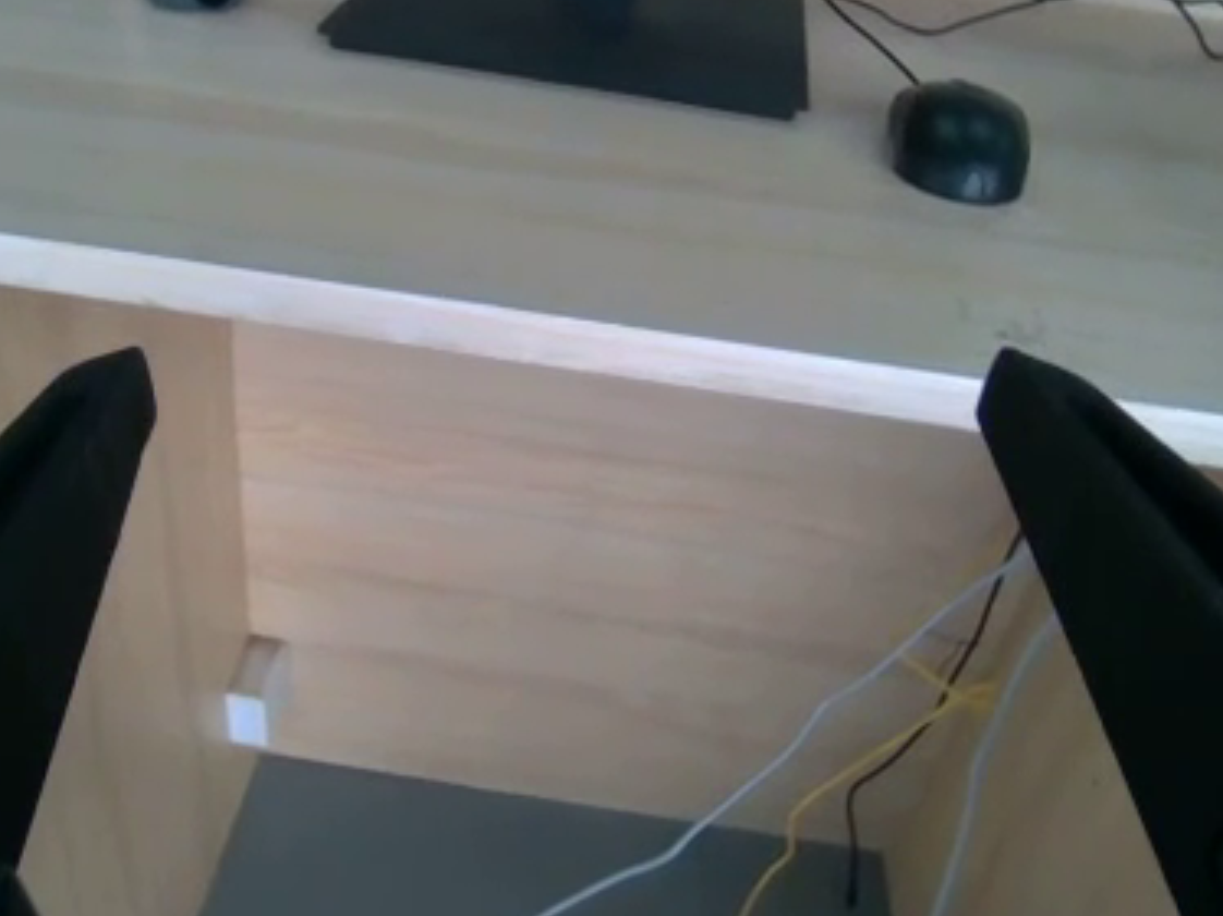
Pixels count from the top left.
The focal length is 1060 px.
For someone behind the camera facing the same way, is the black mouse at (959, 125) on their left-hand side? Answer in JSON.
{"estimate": "no"}
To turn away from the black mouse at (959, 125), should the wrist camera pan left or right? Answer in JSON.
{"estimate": "left"}
